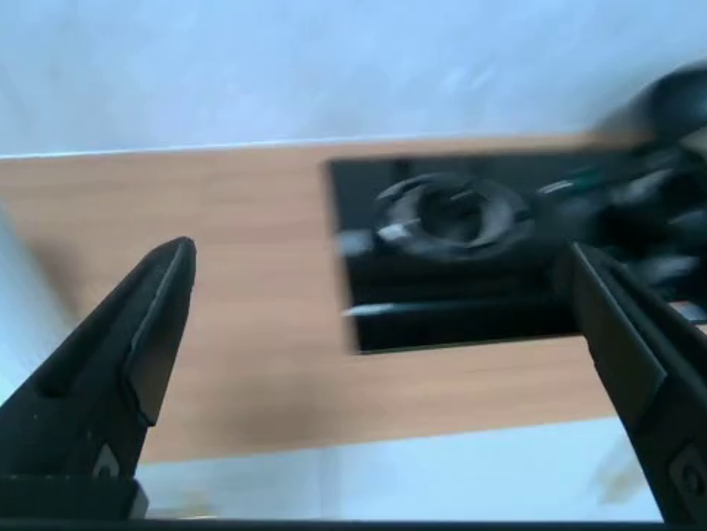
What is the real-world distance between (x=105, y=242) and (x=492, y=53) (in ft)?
2.221

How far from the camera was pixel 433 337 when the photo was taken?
536 mm

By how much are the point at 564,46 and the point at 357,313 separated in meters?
0.610

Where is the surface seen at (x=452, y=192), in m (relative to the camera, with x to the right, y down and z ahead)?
(0.144, -0.107, 0.709)

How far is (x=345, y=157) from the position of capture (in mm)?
838

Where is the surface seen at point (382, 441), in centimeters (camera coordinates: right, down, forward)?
(2.6, 16.5, 45.0)

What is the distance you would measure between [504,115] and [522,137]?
5.4 centimetres

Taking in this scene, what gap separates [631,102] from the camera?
2.967 feet

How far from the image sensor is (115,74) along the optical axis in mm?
764

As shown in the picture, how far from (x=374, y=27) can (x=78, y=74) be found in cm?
48.0

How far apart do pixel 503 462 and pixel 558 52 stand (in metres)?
0.670

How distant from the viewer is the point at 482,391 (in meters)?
0.491

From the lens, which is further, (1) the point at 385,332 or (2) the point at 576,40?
(2) the point at 576,40

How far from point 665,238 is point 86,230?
75.9 centimetres

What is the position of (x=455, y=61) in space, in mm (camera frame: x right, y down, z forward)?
(171, -343, 810)

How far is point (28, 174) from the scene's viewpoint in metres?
0.792

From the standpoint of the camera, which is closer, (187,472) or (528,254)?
(187,472)

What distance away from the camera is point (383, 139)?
2.909ft

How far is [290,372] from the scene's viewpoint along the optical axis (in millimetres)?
497

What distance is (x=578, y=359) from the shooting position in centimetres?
52.4

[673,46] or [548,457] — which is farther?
[673,46]
